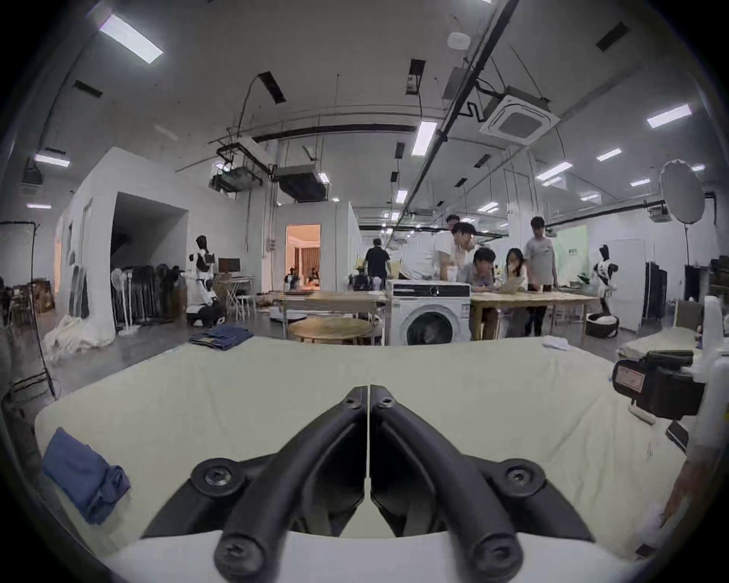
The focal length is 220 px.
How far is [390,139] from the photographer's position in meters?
5.580

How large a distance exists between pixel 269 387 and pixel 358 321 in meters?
1.517

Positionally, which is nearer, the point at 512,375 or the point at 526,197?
the point at 512,375

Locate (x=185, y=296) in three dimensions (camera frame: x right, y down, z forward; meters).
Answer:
(-3.777, 0.085, 3.553)

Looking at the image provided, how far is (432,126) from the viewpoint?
280.3 cm

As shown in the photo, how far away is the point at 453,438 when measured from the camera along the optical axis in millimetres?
360

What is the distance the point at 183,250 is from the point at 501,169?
9.265 metres

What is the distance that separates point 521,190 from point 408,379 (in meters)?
7.420

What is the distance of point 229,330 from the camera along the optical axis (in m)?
0.950

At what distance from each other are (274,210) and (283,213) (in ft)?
1.004

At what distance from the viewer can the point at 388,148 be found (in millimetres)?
6111

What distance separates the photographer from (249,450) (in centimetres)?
30.1

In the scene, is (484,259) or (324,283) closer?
(484,259)

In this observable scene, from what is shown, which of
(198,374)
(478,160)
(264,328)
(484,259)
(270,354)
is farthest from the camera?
(478,160)

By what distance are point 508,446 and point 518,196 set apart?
24.300 ft

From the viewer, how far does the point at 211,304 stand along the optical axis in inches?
118.15

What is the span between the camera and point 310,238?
258.45 inches

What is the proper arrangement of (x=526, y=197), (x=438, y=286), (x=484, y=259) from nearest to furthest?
(x=438, y=286) → (x=484, y=259) → (x=526, y=197)

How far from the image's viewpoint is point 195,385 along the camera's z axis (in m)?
0.479

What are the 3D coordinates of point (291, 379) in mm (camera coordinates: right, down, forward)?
(-229, 275, 619)

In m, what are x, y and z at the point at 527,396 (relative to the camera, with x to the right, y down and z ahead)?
(0.470, 0.300, 0.461)

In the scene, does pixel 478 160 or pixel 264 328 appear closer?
pixel 264 328

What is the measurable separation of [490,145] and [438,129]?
3598 millimetres
